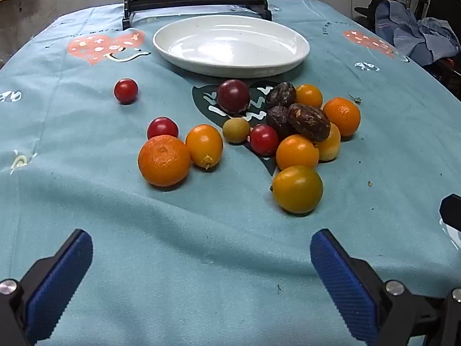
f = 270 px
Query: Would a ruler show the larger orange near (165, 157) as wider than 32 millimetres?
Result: yep
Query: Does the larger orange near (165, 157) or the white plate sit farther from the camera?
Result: white plate
